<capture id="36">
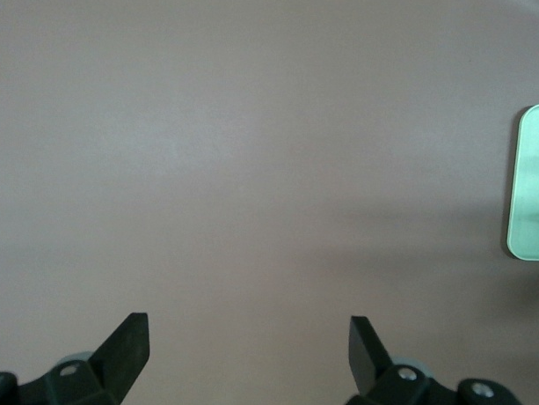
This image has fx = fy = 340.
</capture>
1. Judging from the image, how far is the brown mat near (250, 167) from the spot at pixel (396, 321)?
38.1 cm
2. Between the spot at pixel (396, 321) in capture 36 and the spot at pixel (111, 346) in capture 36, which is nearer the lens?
the spot at pixel (111, 346) in capture 36
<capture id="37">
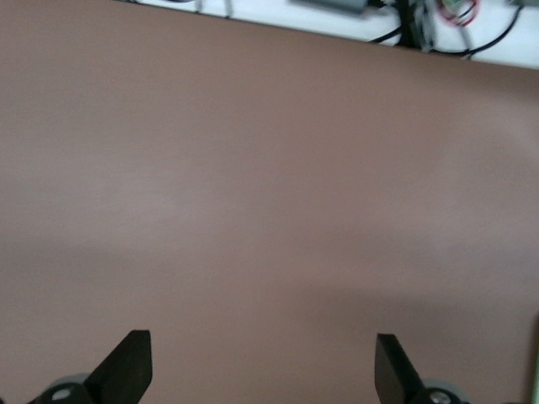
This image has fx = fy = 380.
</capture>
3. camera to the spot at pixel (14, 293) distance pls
43.5 cm
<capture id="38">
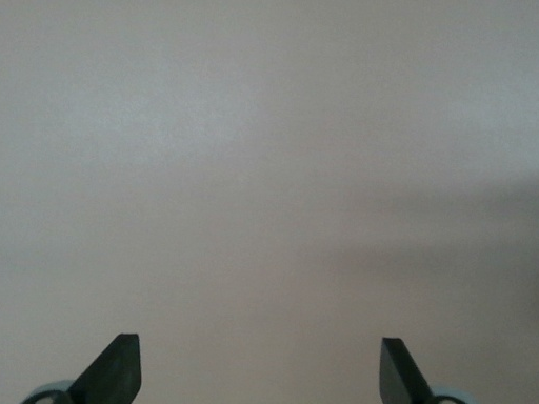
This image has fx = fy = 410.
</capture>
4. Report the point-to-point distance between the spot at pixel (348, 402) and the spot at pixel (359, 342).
9.9 cm
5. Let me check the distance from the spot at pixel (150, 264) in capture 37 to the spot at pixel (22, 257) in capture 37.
14.3 cm
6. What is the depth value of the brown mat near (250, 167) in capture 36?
60.2 cm
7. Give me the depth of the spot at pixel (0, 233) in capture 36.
63.3 cm
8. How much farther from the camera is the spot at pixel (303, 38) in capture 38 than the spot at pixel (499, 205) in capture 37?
14.1 cm
